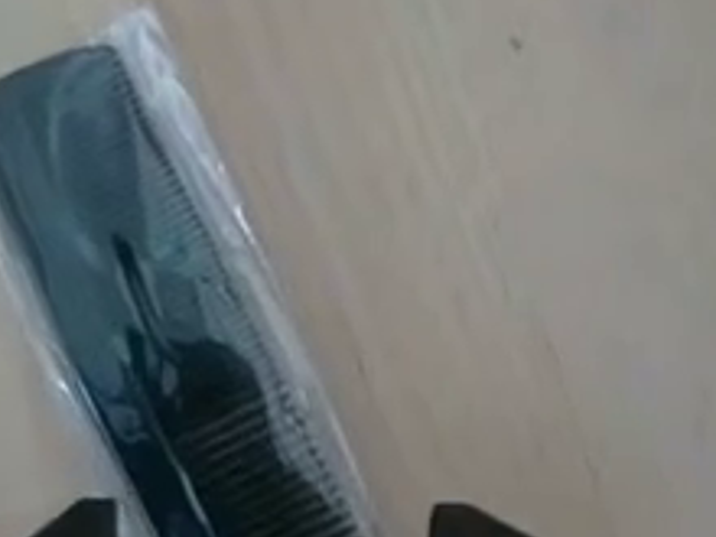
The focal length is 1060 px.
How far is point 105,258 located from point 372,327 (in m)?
0.044

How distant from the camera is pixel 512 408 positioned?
17.0 cm

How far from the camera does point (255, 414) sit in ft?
0.546

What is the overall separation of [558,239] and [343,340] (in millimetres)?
37

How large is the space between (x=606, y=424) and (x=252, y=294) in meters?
0.059

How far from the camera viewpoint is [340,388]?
16.9 cm

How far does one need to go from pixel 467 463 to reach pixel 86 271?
0.222 ft

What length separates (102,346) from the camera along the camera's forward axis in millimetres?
165

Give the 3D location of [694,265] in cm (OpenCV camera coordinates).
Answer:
(5.1, 0.0, 17.5)

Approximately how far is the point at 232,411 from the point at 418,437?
2.9 centimetres

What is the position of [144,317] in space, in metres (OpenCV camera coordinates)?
(-0.034, 0.008, 0.166)

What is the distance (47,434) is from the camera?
0.537 feet

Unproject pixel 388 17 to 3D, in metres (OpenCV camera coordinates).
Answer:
(0.004, -0.040, 0.176)

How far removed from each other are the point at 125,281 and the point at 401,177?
0.154ft

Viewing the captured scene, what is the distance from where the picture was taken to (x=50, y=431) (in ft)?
0.538

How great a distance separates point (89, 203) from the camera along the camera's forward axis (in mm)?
167

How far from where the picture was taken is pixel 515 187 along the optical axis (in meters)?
0.174

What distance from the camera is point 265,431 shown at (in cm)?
16.6
